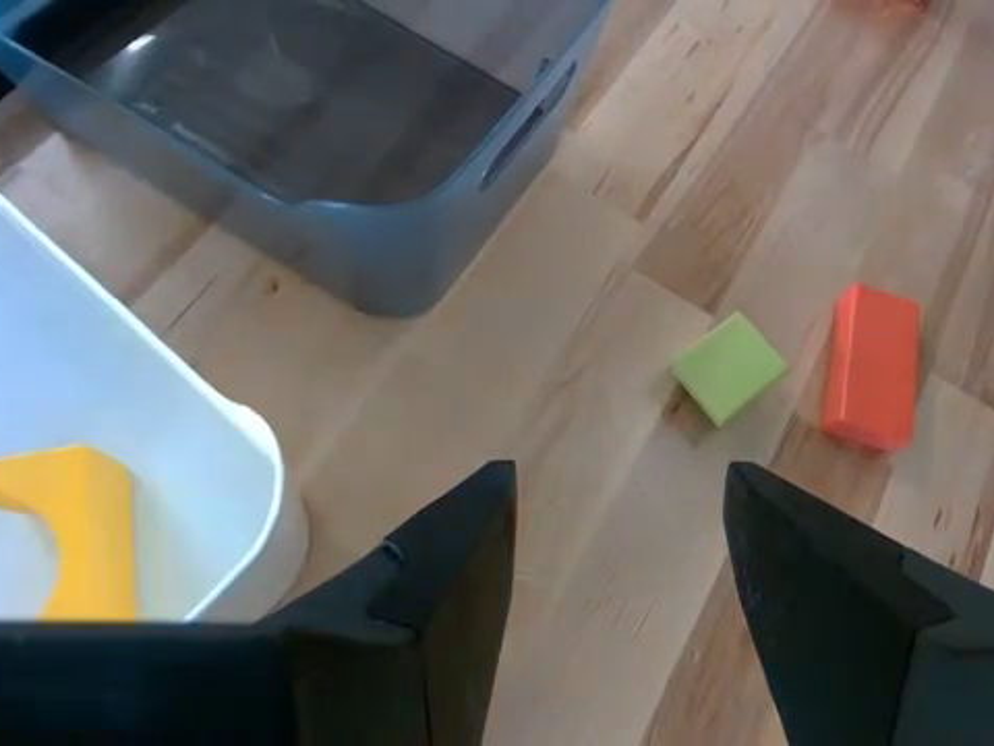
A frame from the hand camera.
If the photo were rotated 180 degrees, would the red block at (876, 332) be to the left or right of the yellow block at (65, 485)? Left.
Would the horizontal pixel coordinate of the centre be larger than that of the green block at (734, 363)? No.
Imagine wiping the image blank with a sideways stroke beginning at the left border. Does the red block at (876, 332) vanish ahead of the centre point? No.
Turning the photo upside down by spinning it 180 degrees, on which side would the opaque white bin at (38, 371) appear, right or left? Right.
